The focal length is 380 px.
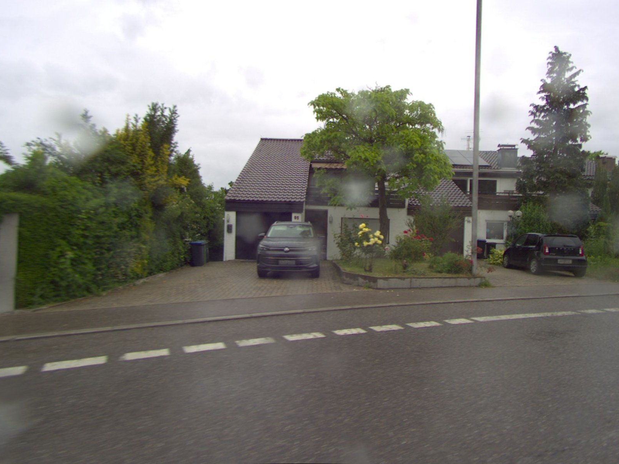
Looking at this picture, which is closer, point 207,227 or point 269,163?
point 207,227

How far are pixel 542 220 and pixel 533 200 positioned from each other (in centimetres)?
109

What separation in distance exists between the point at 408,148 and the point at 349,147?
7.38ft

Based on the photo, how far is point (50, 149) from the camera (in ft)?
29.6

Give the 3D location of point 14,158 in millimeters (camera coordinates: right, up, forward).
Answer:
(-5221, 1254, 6673)

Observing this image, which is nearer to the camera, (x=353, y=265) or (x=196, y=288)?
(x=196, y=288)

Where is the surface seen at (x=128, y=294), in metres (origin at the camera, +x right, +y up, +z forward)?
(-3.63, -1.19, 7.57)

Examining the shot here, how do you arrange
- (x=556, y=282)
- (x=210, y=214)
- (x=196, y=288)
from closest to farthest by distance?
(x=196, y=288), (x=556, y=282), (x=210, y=214)

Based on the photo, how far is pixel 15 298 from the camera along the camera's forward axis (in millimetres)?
6403

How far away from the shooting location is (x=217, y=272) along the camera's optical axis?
1151 centimetres

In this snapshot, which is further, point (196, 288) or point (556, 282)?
point (556, 282)

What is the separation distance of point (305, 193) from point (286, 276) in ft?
31.2

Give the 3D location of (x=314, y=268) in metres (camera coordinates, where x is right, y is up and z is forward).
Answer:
(0.14, -1.00, 10.99)

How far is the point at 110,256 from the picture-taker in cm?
890

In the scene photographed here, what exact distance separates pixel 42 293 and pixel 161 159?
5104 millimetres

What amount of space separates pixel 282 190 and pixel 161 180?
6818mm

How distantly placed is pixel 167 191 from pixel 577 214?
1943 centimetres

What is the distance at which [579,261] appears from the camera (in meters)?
13.2

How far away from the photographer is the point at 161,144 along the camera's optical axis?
35.2 feet

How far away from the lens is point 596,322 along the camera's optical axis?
6394mm

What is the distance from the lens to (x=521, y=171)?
21.7 m

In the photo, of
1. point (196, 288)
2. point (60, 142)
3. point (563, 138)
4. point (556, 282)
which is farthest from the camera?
point (563, 138)

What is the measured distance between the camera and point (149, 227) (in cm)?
1126
